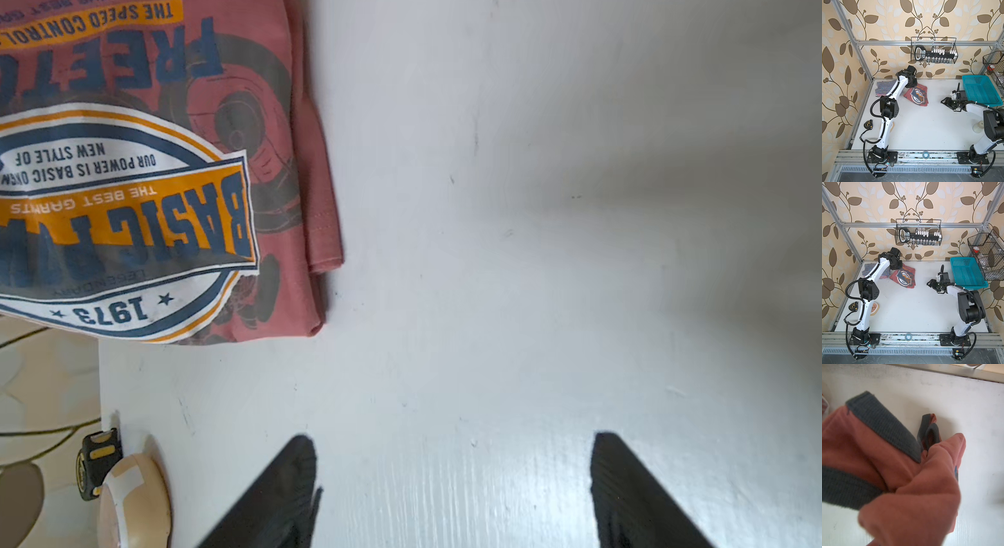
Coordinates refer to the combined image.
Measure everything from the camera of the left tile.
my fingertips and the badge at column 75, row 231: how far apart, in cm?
The separation between the fingertips and the badge at column 75, row 231 measures 24.9 cm.
